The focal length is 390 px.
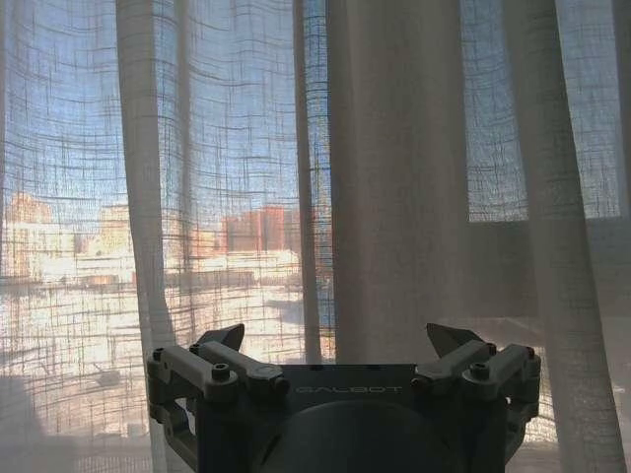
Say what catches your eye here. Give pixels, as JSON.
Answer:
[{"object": "hanging fabric", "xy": [394, 196]}]

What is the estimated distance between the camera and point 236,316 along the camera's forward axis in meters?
0.631
